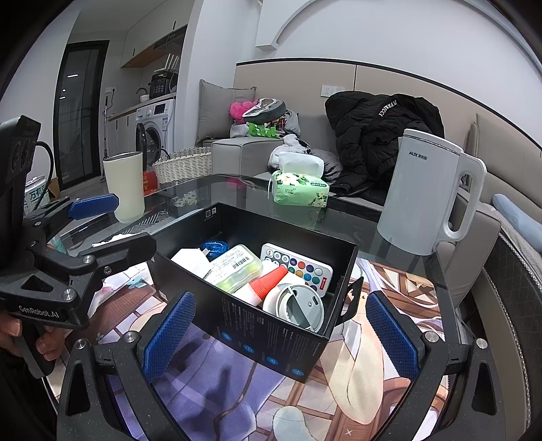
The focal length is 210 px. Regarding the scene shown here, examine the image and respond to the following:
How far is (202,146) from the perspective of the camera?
1.422 m

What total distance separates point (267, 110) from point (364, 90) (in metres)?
0.704

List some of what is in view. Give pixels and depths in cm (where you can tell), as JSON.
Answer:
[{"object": "red-capped bottle", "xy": [267, 284], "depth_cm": 18.4}, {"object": "labelled clear case", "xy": [233, 267]}, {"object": "green tissue pack", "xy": [299, 192], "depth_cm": 44.7}, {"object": "black open box", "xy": [267, 343], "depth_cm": 12.9}, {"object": "cream tumbler", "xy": [126, 187], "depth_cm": 29.9}, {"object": "white kettle", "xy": [422, 196], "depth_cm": 30.6}]

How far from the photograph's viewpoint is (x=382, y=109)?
80.6cm

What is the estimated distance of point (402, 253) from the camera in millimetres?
343

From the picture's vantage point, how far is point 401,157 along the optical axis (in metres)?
0.329

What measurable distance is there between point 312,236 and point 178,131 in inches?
60.92

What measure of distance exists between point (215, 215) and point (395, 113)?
39.77 inches

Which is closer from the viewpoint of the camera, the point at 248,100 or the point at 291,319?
the point at 291,319

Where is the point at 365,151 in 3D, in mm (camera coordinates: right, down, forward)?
(386, -379, 839)

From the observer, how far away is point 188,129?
4.247 ft

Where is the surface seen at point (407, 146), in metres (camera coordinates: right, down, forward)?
(0.232, -0.161, 0.304)

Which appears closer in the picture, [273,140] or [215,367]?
[215,367]

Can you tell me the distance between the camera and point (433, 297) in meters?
0.233

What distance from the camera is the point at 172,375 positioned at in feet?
0.416

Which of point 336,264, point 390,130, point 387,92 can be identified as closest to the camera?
point 336,264

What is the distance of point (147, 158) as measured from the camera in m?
1.328

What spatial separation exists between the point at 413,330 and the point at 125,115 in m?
2.731
